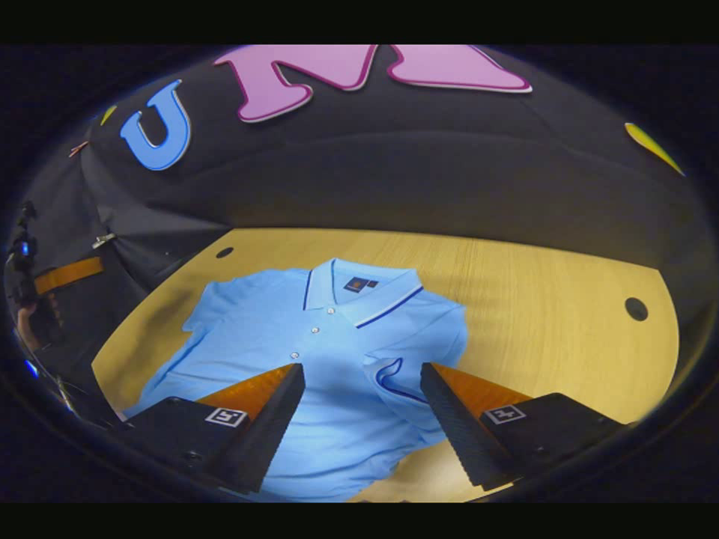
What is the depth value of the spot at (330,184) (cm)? Approximately 36 centimeters.
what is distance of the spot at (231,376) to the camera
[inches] Approximately 9 inches.
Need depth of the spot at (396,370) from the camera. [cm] Approximately 23 centimeters.
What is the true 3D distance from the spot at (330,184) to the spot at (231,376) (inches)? Approximately 15 inches.
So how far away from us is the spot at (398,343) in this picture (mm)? Approximately 256 millimeters.
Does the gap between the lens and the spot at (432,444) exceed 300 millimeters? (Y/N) N.
